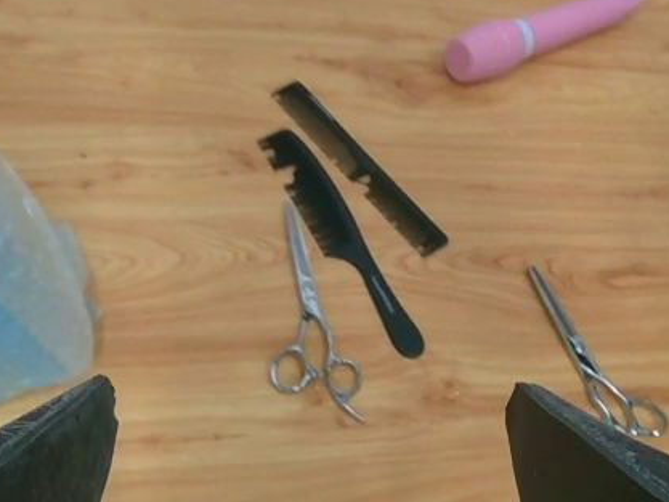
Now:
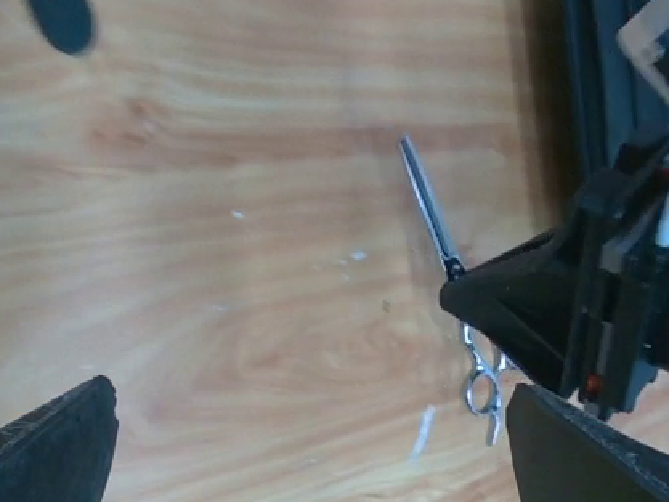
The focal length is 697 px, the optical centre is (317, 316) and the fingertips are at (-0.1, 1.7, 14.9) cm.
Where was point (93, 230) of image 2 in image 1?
[426, 450]
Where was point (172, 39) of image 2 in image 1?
[467, 347]
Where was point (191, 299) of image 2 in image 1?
[489, 497]
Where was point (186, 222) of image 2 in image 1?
[483, 448]
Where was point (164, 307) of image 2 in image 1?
[472, 500]
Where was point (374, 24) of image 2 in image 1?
[602, 327]
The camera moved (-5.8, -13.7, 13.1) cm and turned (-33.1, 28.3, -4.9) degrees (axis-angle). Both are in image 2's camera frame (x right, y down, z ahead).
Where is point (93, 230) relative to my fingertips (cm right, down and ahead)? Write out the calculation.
In image 1: (426, 450)
Lens distortion: small
With the camera's turn undone = (426, 450) rotated by (33.1, -28.3, 4.9) degrees = (62, 11)
Disparity in y = 11 − 230 = -219 px
Pixels from centre = 11 − 316 = -305 px
Depth = (focal length × move down − pixels from centre × move ahead) ÷ disparity = (697 × (-13.7) − (-305) × 13.1) ÷ (-219) = (-9548.9 − (-3995.5)) ÷ (-219) = -5553.4 ÷ (-219) = 25.4 cm
Right of the camera = (x − centre x) × depth ÷ focal length = (93 − 317) × 25.4 ÷ 697 = -8.2 cm
Down from the camera = (y − centre y) × depth ÷ focal length = (230 − 316) × 25.4 ÷ 697 = -3.1 cm
Offset = (right, down, depth) − fingertips = (-8.2, -3.1, 25.4) − (-0.1, 1.7, 14.9) = (-8.1, -4.8, 10.5) cm
Between the fingers? no
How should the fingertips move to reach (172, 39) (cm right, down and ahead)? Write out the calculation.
In image 1: (467, 347)
Lens distortion: small
With the camera's turn undone = (467, 347) rotated by (33.1, -28.3, 4.9) degrees = (117, -110)
Disparity in y = -110 − 39 = -149 px
Pixels from centre = -110 − 316 = -426 px
Depth = (focal length × move down − pixels from centre × move ahead) ÷ disparity = (697 × (-13.7) − (-426) × 13.1) ÷ (-149) = (-9548.9 − (-5580.6)) ÷ (-149) = -3968.3 ÷ (-149) = 26.6 cm
Right of the camera = (x − centre x) × depth ÷ focal length = (172 − 317) × 26.6 ÷ 697 = -5.5 cm
Down from the camera = (y − centre y) × depth ÷ focal length = (39 − 316) × 26.6 ÷ 697 = -10.6 cm
Offset = (right, down, depth) − fingertips = (-5.5, -10.6, 26.6) − (-0.1, 1.7, 14.9) = (-5.4, -12.3, 11.7) cm
Between the fingers? no
